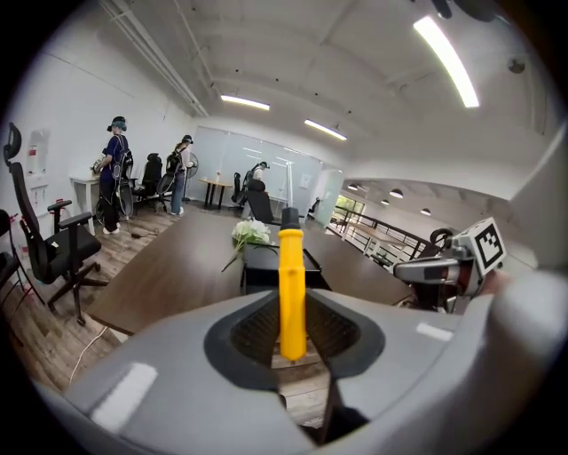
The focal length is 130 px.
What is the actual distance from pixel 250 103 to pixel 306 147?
7.012ft

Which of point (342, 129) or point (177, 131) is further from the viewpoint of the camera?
point (342, 129)

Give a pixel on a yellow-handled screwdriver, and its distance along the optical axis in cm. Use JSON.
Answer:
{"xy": [290, 293], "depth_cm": 10.0}

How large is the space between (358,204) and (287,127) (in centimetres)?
366.6

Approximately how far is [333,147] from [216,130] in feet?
12.466

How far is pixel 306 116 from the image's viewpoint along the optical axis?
3.381m

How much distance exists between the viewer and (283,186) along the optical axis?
412.6 centimetres

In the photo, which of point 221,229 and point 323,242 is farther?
point 323,242

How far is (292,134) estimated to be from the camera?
12.316 feet

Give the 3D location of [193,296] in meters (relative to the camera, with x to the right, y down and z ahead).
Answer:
(-0.230, 0.173, 0.269)

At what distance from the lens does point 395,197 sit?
3659 mm

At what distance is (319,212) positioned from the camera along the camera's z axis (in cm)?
496.2

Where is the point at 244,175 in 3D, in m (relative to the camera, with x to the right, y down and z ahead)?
(-1.267, -1.539, 3.819)

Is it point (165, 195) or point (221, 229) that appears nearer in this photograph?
point (221, 229)

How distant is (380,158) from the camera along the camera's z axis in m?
2.869

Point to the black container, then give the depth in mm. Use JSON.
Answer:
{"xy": [266, 259], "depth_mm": 397}

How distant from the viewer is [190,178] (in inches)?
134.85

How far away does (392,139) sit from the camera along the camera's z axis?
2462 millimetres

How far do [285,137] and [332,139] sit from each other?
160.3 cm
